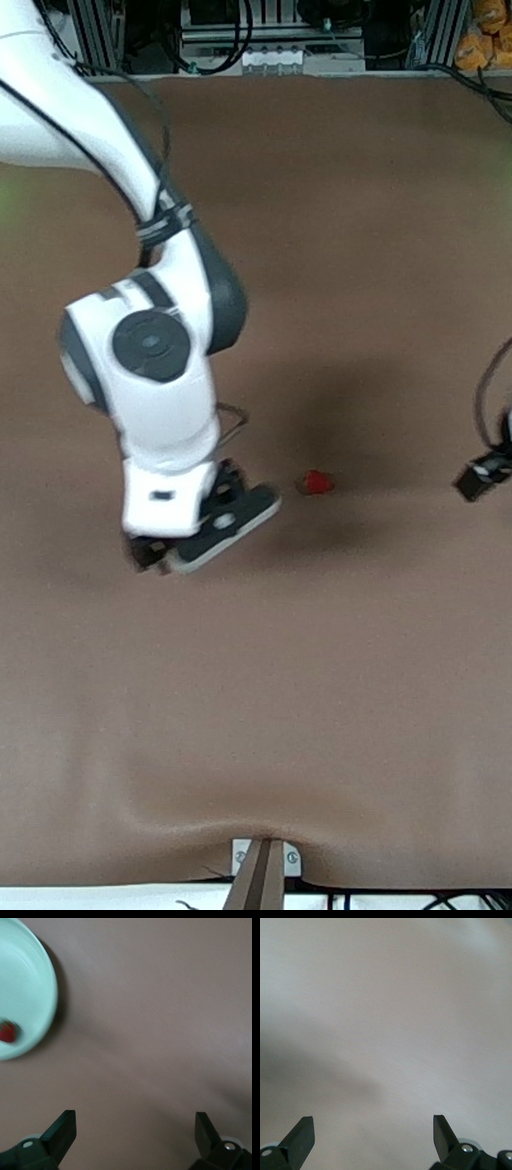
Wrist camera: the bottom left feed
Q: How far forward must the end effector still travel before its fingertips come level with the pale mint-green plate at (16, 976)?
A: ~0.137 meters.
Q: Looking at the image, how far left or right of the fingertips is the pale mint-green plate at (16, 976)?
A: Left 0.179 meters.
